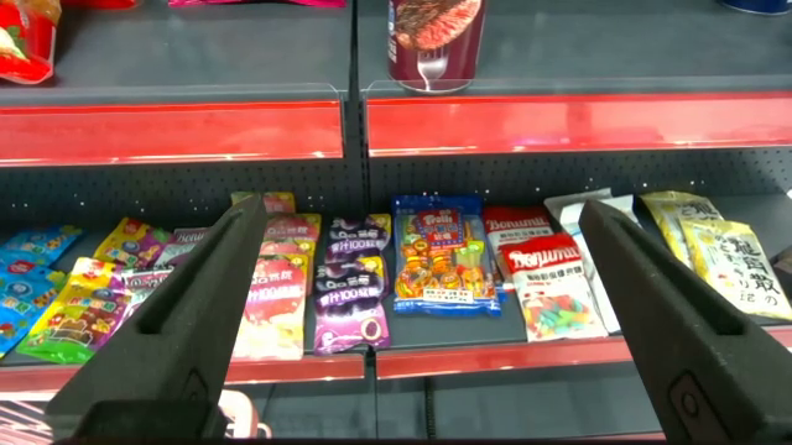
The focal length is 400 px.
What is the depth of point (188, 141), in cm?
27.3
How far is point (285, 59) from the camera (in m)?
0.30
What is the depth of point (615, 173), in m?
0.76
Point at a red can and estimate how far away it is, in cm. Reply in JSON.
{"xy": [436, 26], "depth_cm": 24.3}
